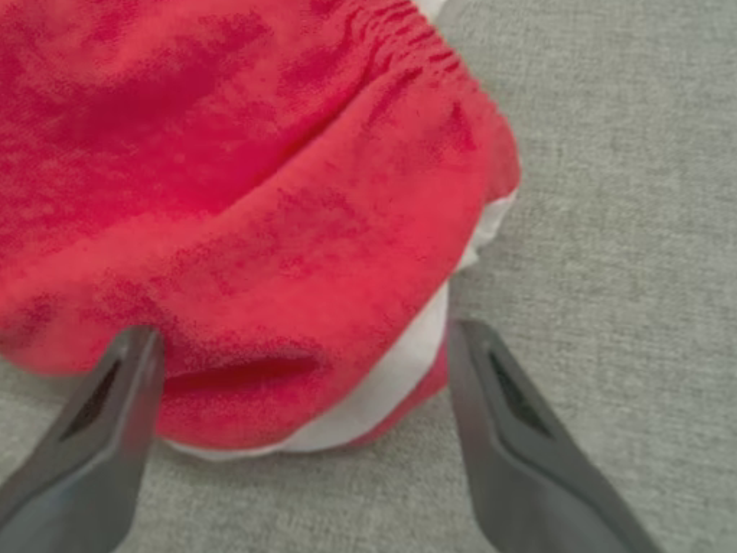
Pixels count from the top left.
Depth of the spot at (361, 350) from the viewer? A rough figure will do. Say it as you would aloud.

four inches

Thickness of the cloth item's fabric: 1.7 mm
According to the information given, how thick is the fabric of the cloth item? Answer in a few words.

1.7 mm thick

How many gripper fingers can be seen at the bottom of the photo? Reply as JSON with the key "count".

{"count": 2}

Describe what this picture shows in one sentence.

A red piece of fabric with white edging and a gathered section lies on a grey woven surface, with two grey gripper fingers reaching in from the bottom.

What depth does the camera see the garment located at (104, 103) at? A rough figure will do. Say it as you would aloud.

four inches

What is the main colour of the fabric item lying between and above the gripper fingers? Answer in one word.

Red

